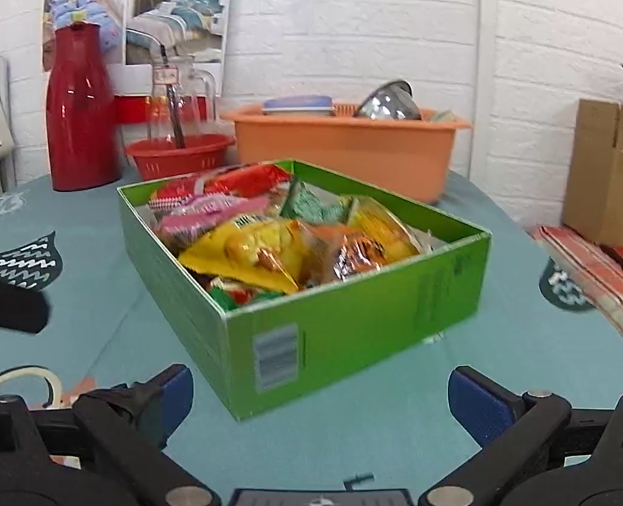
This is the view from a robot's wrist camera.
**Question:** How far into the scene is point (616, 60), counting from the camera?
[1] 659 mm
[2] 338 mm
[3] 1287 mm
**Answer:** [1]

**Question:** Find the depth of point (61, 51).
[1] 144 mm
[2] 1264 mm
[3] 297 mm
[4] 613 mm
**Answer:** [4]

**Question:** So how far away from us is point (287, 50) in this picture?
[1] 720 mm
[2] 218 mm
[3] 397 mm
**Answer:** [1]

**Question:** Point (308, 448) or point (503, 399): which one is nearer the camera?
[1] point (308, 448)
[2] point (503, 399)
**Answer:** [2]

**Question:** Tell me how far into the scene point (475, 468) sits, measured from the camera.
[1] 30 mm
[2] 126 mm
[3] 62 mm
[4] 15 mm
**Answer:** [3]

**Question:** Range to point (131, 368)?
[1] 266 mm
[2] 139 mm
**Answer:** [1]

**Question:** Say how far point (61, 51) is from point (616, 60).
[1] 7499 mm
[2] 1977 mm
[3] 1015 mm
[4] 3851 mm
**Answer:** [3]

